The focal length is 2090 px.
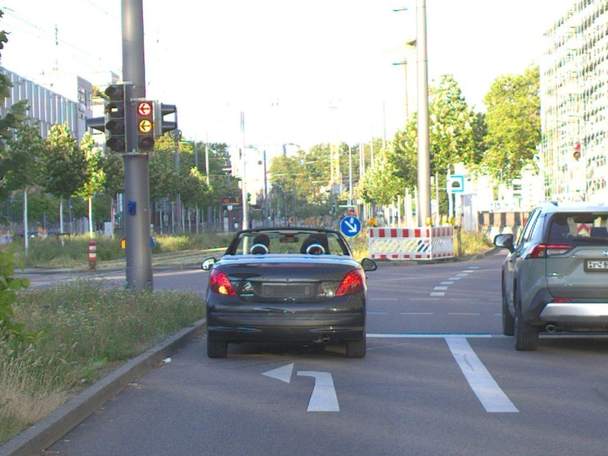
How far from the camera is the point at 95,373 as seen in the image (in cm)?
1752

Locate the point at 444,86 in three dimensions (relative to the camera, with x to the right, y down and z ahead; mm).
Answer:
(4156, -4159, 61620)

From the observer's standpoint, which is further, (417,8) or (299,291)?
(417,8)

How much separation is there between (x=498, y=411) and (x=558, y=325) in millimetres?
5538

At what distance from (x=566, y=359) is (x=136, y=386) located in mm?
6148

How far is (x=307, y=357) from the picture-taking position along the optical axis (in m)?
22.3

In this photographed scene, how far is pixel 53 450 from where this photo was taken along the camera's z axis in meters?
13.0

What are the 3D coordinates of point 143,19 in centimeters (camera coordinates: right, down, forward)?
(-256, -330, 3342)

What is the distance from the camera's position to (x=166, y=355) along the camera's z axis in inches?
820

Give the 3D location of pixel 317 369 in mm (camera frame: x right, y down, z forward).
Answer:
(134, 1435, 21257)

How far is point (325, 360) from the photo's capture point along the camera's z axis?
71.4 feet

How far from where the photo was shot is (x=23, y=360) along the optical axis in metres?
16.3

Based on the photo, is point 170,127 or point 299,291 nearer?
point 299,291

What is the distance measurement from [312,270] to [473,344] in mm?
3578

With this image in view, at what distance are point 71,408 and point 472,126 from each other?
169 ft

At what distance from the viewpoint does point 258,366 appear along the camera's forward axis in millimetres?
20798

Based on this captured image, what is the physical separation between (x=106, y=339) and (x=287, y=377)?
7.73ft

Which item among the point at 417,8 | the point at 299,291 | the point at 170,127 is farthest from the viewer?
the point at 417,8

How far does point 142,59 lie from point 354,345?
494 inches

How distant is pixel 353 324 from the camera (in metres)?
21.2

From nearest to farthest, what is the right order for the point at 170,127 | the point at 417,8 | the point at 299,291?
the point at 299,291, the point at 170,127, the point at 417,8

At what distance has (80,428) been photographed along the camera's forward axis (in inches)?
566
